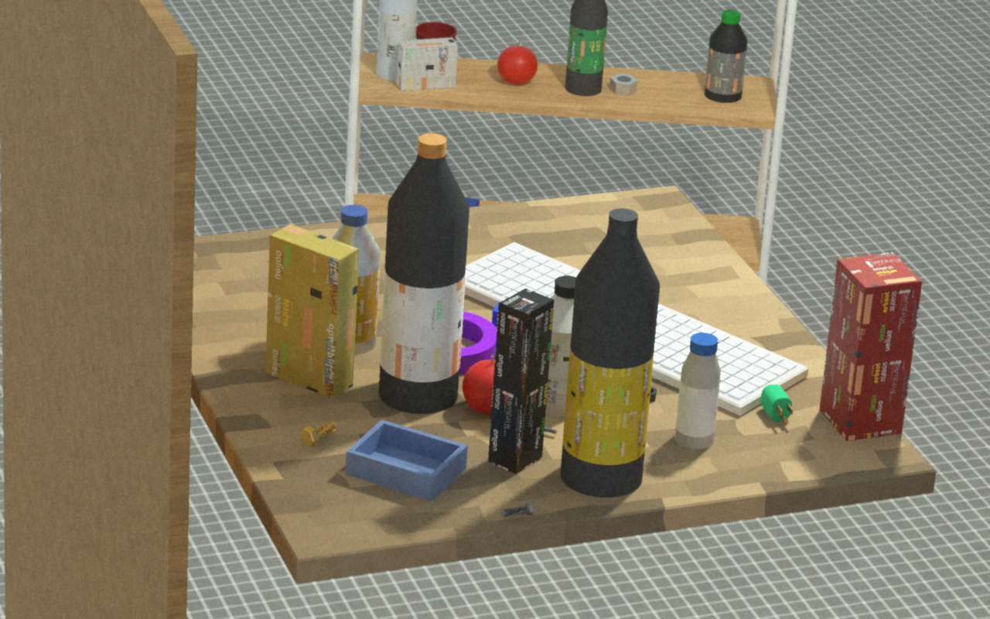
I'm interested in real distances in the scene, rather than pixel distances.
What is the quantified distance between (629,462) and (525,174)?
2.875 m

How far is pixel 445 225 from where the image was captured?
3.572 m

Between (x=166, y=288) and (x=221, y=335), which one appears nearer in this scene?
(x=166, y=288)

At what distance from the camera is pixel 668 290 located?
3972 millimetres

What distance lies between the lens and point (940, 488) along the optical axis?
5.417 m

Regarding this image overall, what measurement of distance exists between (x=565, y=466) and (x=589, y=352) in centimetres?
15.0

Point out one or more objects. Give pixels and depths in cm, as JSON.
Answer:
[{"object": "charger", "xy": [776, 403], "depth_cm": 369.3}, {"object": "tray", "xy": [406, 459], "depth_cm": 357.9}]

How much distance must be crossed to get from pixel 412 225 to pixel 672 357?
1.274 ft

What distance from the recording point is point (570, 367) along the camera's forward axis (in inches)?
137.99

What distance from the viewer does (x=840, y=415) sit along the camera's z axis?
368.3cm

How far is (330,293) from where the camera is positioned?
3.637m

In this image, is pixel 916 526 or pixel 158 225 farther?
pixel 916 526

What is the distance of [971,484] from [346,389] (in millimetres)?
1972

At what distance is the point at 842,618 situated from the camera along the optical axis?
5.055 m

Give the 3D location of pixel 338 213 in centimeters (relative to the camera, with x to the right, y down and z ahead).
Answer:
(-28.8, -17.7, 617.8)

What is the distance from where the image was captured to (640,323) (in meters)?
3.451

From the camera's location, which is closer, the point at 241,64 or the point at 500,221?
the point at 500,221

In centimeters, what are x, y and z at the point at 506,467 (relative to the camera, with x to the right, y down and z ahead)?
(1.2, 16.9, 357.6)
